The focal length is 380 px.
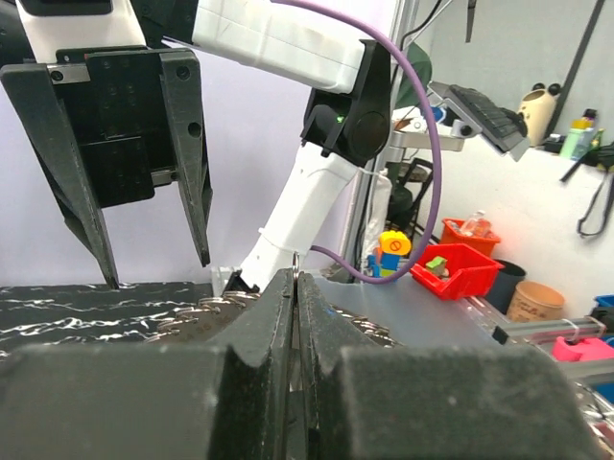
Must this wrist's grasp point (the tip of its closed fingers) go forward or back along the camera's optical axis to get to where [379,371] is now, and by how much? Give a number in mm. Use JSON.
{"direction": "back", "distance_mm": 112}

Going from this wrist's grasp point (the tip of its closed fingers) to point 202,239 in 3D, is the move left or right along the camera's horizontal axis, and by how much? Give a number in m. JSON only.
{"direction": "left", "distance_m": 0.056}

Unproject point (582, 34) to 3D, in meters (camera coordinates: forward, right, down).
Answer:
(2.205, 1.678, -1.182)

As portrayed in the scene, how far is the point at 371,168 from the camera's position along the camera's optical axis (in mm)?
748

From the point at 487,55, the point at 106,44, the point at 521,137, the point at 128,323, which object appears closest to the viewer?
the point at 106,44

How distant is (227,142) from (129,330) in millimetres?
356

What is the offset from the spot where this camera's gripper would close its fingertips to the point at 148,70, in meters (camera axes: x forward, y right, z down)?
(0.072, -0.088, -0.115)

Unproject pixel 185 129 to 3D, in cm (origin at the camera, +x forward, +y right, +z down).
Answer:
(22.7, -6.9, -6.3)

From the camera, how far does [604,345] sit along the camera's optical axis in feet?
2.344

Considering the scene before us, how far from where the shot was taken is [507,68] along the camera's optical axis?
8.733ft

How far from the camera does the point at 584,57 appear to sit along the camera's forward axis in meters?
2.199

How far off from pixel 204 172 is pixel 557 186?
242.7cm

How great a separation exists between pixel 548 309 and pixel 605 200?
61.9cm

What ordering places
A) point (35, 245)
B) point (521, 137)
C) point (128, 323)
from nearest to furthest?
point (128, 323)
point (35, 245)
point (521, 137)

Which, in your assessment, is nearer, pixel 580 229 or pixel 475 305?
pixel 475 305

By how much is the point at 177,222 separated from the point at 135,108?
1.623ft

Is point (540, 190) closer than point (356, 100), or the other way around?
point (356, 100)

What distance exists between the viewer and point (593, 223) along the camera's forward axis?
6.327 feet

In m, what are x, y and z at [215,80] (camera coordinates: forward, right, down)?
(0.625, -0.141, -0.255)

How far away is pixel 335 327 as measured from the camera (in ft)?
0.287

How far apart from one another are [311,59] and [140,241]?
492 millimetres

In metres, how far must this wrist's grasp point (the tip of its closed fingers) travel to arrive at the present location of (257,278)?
0.328

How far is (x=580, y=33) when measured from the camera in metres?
2.217

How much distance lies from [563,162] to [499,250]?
2.100 ft

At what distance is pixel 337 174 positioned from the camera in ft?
1.431

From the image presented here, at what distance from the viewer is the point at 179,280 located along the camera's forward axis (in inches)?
29.75

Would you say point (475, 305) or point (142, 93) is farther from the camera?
point (475, 305)
